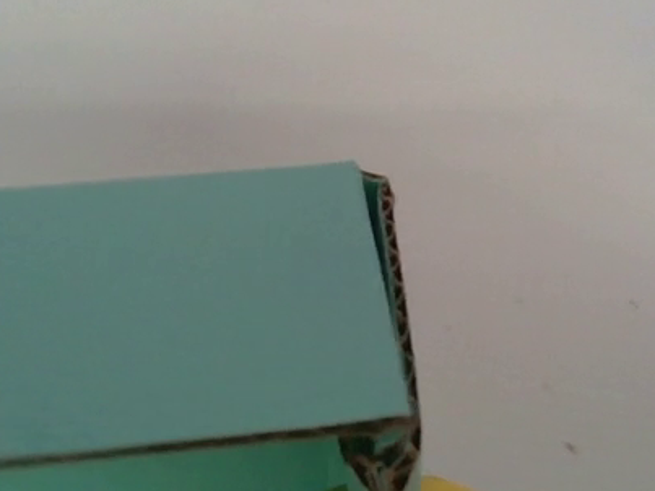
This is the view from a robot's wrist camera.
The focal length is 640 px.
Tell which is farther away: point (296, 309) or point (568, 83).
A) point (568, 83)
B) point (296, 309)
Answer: A)
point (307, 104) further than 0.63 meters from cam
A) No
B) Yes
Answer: A)
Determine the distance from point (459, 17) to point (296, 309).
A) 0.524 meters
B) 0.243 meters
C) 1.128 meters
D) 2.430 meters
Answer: B)
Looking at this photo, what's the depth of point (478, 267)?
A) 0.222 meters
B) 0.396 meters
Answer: A)
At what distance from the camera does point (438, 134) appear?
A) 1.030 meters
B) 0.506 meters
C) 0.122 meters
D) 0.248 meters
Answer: D)
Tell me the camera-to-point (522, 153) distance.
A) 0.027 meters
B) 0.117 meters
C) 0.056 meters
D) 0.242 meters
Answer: D)
